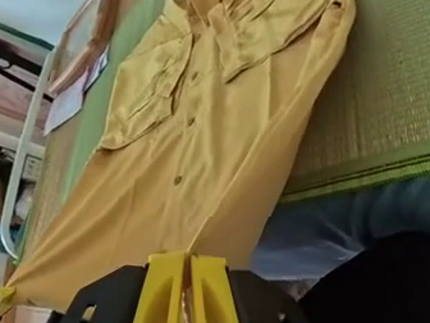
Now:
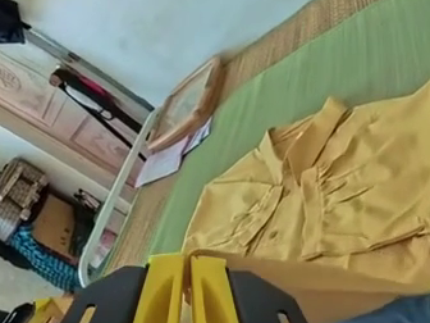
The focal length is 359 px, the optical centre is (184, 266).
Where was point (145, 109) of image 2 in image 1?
[43, 49]
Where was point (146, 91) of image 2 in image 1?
[41, 29]
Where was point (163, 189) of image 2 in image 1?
[70, 129]
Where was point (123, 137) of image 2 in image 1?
[25, 82]
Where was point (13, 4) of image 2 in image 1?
out of view
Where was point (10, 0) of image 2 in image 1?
out of view
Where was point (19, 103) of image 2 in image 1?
out of view
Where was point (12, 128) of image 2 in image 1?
out of view
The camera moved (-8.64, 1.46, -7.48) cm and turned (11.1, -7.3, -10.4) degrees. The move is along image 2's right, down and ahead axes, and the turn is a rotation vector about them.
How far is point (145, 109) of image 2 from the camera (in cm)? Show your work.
In image 1: (43, 49)
Lens distortion: too large to triangulate
Depth ≈ 172.7 cm
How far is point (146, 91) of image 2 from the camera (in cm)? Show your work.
In image 1: (41, 29)
Lens distortion: too large to triangulate
Depth ≈ 163.8 cm
